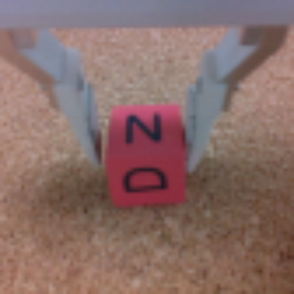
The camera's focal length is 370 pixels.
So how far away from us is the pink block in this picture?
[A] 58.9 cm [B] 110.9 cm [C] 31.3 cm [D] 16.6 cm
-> [D] 16.6 cm
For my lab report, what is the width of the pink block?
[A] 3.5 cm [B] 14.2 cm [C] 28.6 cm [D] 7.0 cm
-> [A] 3.5 cm
